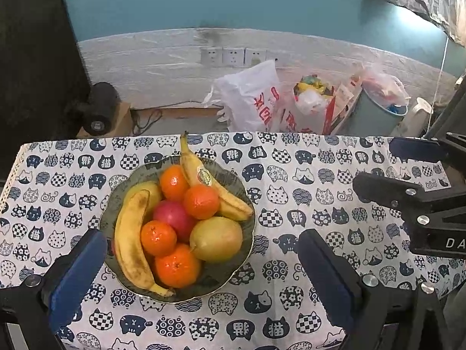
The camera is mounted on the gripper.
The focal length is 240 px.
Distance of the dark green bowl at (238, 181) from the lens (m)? 0.364 m
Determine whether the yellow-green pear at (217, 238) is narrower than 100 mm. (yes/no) yes
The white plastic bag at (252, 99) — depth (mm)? 801 mm
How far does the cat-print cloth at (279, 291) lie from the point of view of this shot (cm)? 28.7 cm
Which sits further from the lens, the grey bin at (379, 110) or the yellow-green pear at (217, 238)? the grey bin
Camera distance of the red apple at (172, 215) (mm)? 323 mm
